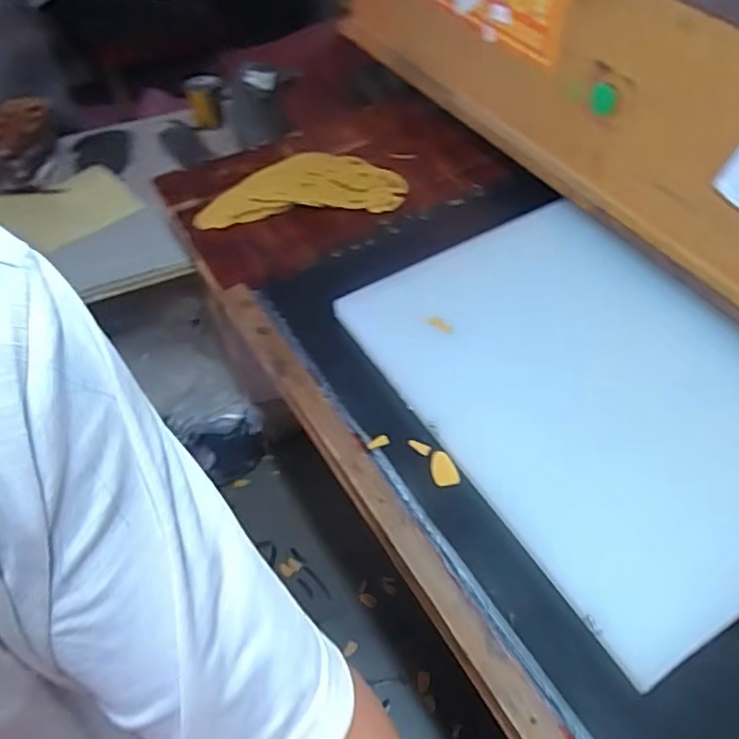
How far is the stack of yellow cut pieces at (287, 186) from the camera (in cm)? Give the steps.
Endpoints: (195, 215), (408, 193)
Physical size ≈ 37.5 cm
Size in the image = √((408 - 195)² + (215 - 193)²) = 214 px
Focal length ≈ 590 px
Depth = focal length · physical size / size in the image = 590 · 37.5 / 214 = 103.4 cm
